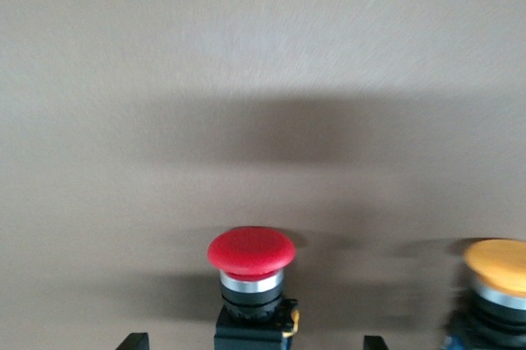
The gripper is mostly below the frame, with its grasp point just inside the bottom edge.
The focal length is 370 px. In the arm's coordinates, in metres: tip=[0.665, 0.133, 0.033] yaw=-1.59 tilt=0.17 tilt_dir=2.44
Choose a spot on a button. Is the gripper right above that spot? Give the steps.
Button: at (251, 305)
Spot straight below the gripper: (261, 338)
Error right in the picture ≈ -0.004 m
Error up in the picture ≈ 0.016 m
Picture right, in the arm's axes = (cos(yaw), sin(yaw)) = (cos(-1.59), sin(-1.59)) = (-0.019, -1.000)
Picture up, in the arm's axes = (-sin(yaw), cos(yaw)) = (1.000, -0.019)
Move = error right · picture right + error up · picture up = -0.004 · (-0.019, -1.000) + 0.016 · (1.000, -0.019) = (0.016, 0.004) m
New position = tip + move = (0.665, 0.133) + (0.016, 0.004) = (0.681, 0.137) m
Length of the move = √(0.016² + 0.004²) = 0.016 m
Lined up (within 0.02 m)? 0.016 < 0.02, so yes
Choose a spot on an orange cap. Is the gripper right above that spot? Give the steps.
Orange cap: at (517, 267)
Spot straight below the gripper: (261, 338)
Error right in the picture ≈ 0.107 m
Error up in the picture ≈ 0.037 m
Picture right, in the arm's axes = (cos(yaw), sin(yaw)) = (cos(-1.59), sin(-1.59)) = (-0.019, -1.000)
Picture up, in the arm's axes = (-sin(yaw), cos(yaw)) = (1.000, -0.019)
Move = error right · picture right + error up · picture up = 0.107 · (-0.019, -1.000) + 0.037 · (1.000, -0.019) = (0.035, -0.108) m
New position = tip + move = (0.665, 0.133) + (0.035, -0.108) = (0.700, 0.025) m
Length of the move = √(0.035² + (-0.108)²) = 0.114 m
Lined up (within 0.02 m)? 0.114 ≥ 0.02, so no
